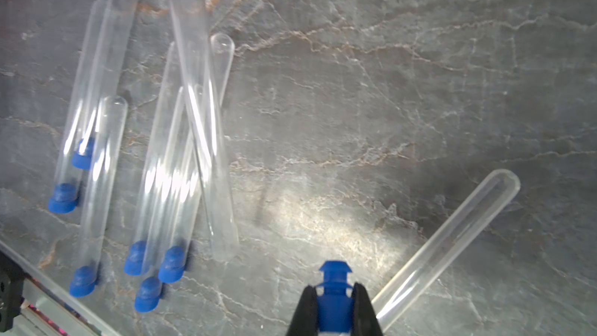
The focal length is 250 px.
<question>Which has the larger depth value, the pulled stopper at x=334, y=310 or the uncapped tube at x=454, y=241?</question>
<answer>The uncapped tube</answer>
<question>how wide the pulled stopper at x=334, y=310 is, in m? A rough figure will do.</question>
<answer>Roughly 0.01 m</answer>
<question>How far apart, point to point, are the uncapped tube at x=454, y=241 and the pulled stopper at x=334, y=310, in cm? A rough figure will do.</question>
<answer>Roughly 8 cm</answer>
